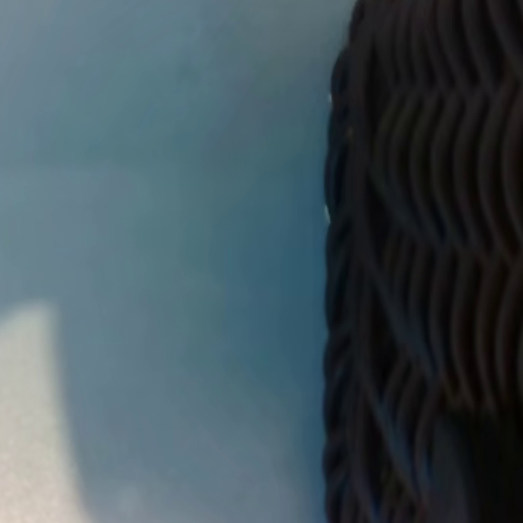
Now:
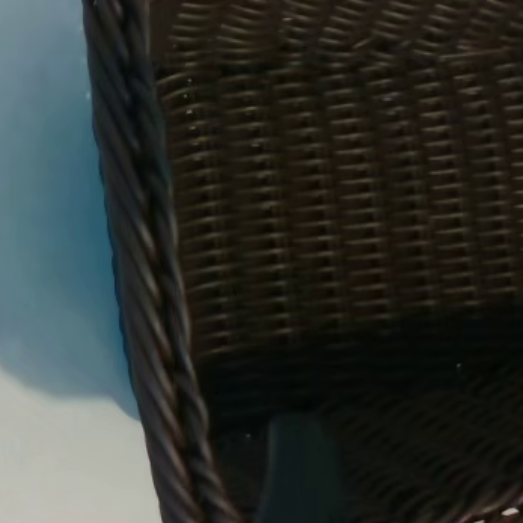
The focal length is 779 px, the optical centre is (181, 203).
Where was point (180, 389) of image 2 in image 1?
moved
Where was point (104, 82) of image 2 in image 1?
moved
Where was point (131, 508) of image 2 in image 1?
out of view
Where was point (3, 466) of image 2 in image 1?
out of view
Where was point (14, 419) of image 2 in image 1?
out of view
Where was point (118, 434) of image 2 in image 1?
out of view
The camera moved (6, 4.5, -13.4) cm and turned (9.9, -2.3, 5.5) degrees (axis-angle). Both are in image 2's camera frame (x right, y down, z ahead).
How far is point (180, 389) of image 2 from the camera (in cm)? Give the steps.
Same point in image 1: it moved, so can't triangulate
Depth by eye ≈ 15.0 cm
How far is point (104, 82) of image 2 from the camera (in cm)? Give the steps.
Same point in image 1: it moved, so can't triangulate
Depth by eye ≈ 14.7 cm
